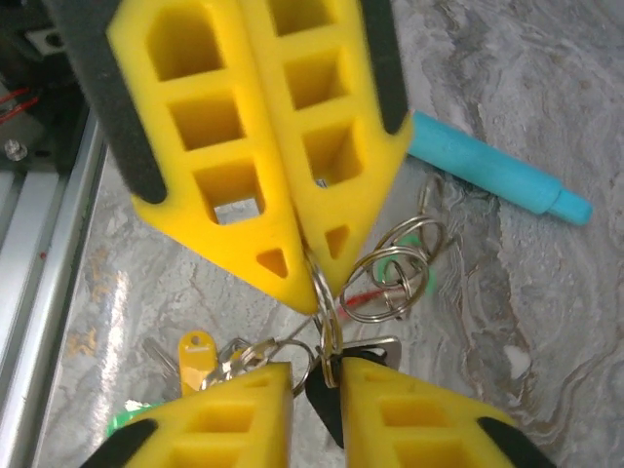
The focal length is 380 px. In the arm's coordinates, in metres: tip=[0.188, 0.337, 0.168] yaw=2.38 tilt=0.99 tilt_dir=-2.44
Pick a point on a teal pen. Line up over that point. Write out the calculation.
Teal pen: pixel (441, 145)
Spot straight below the gripper: (276, 427)
Error right in the picture ≈ 0.121 m
Error up in the picture ≈ 0.198 m
Picture right, in the arm's axes = (cos(yaw), sin(yaw)) = (cos(2.38), sin(2.38)) = (-0.724, 0.690)
Picture up, in the arm's axes = (-sin(yaw), cos(yaw)) = (-0.690, -0.724)
Move = error right × picture right + error up × picture up = 0.121 × (-0.724, 0.690) + 0.198 × (-0.690, -0.724) = (-0.224, -0.060) m
New position = tip + move = (0.188, 0.337) + (-0.224, -0.060) = (-0.036, 0.277) m
Length of the move = √((-0.224)² + (-0.060)²) = 0.232 m
Already lined up (within 0.02 m)? 0.232 ≥ 0.02, so no
